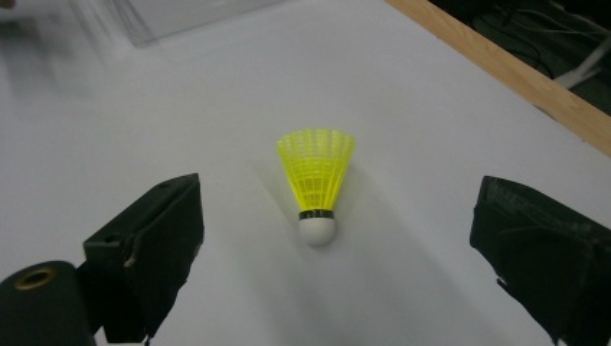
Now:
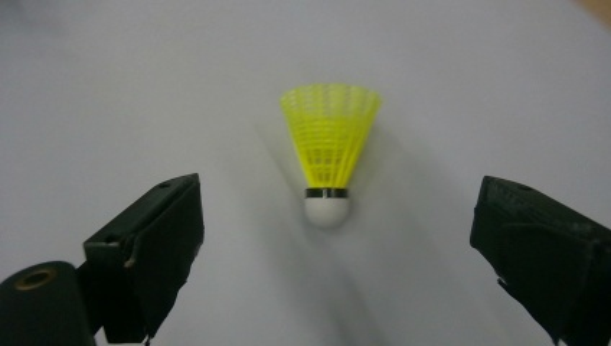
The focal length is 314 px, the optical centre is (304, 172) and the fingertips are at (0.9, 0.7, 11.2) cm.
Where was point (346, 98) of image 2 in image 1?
[329, 139]
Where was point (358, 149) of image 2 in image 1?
[340, 179]
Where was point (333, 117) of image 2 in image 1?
[320, 153]
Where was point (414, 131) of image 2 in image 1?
[384, 168]
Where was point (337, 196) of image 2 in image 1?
[326, 216]
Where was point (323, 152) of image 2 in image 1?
[313, 181]
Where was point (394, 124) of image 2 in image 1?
[367, 163]
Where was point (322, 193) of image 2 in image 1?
[312, 214]
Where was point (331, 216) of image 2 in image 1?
[321, 232]
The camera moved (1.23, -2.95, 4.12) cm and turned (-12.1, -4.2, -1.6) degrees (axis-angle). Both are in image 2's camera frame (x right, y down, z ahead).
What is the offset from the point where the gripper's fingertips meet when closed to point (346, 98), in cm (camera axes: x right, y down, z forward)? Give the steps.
Same point in image 1: (329, 139)
Lens distortion: small
Corrected for the turn = (329, 139) rotated by (12.1, 4.2, 1.6) degrees = (356, 70)
Disparity in y = 70 - 98 = -28 px
Pixels from centre = 70 - 172 = -102 px
Depth = (focal length * move down - pixels from centre * move ahead) / disparity = (314 * (-2.95) - (-102) * 4.12) / (-28) = (-926.3 - (-420.24)) / (-28) = -506.06 / (-28) = 18.1 cm
Right of the camera = (x - centre x) * depth / focal length = (346 - 304) * 18.1 / 314 = 2.4 cm
Down from the camera = (y - centre y) * depth / focal length = (98 - 172) * 18.1 / 314 = -4.3 cm
Offset = (right, down, depth) - fingertips = (2.4, -4.3, 18.1) - (0.9, 0.7, 11.2) = (1.5, -5.0, 6.9) cm
Would closing now pinch that exact spot? no
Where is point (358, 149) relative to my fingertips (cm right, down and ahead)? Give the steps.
Same point in image 1: (340, 179)
Lens distortion: small
Corrected for the turn = (340, 179) rotated by (12.1, 4.2, 1.6) degrees = (365, 113)
Disparity in y = 113 - 149 = -36 px
Pixels from centre = 113 - 172 = -59 px
Depth = (focal length * move down - pixels from centre * move ahead) / disparity = (314 * (-2.95) - (-59) * 4.12) / (-36) = (-926.3 - (-243.08)) / (-36) = -683.22 / (-36) = 19.0 cm
Right of the camera = (x - centre x) * depth / focal length = (358 - 304) * 19.0 / 314 = 3.3 cm
Down from the camera = (y - centre y) * depth / focal length = (149 - 172) * 19.0 / 314 = -1.4 cm
Offset = (right, down, depth) - fingertips = (3.3, -1.4, 19.0) - (0.9, 0.7, 11.2) = (2.4, -2.1, 7.8) cm
Would closing now pinch that exact spot? no
